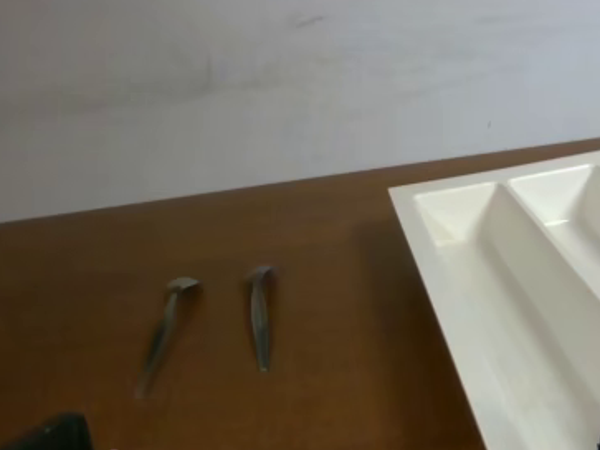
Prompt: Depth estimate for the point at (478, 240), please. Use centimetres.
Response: 44.8 centimetres

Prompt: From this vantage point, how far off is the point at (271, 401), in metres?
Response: 0.336 metres

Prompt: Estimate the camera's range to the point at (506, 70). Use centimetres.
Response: 56.8 centimetres

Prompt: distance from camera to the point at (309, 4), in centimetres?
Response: 55.6 centimetres

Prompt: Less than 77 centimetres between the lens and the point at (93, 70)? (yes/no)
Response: yes

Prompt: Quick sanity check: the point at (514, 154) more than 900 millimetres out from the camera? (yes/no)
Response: no

